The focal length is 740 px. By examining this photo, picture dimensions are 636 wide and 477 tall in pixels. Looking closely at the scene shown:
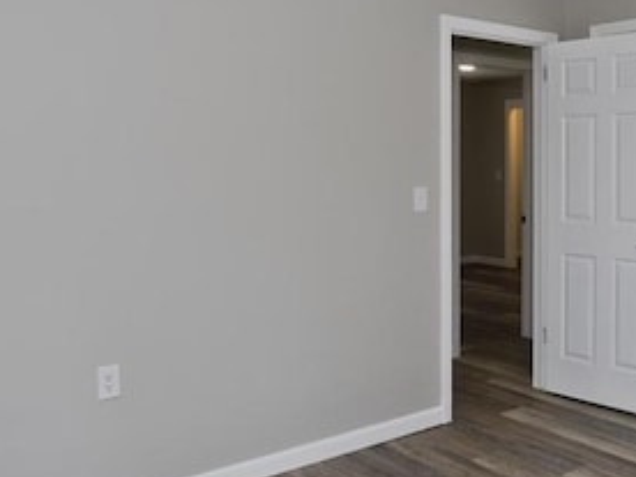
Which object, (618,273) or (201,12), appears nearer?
(201,12)

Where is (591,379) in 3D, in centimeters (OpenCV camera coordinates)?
(151, 77, 395)

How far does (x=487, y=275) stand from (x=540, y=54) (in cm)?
464

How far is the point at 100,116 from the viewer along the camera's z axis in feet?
9.33

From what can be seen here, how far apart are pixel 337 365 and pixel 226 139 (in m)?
1.17

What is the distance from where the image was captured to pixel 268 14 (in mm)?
3148

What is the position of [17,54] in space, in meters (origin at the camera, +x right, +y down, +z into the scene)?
(-1.02, -0.65, 2.69)

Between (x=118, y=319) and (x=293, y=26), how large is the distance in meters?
1.40

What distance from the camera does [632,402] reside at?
375 centimetres

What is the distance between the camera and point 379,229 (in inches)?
140

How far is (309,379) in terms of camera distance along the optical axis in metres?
3.42

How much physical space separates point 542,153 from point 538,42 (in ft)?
2.09

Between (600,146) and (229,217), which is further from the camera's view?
(600,146)

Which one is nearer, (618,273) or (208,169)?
(208,169)

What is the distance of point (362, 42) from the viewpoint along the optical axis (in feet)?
11.2

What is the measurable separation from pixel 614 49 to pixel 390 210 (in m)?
1.48

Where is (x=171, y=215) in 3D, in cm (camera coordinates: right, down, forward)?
(-55, -10, 301)

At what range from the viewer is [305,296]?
337cm

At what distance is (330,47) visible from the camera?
3318mm

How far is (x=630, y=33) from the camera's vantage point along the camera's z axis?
3.68 metres

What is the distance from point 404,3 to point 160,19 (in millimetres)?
1227
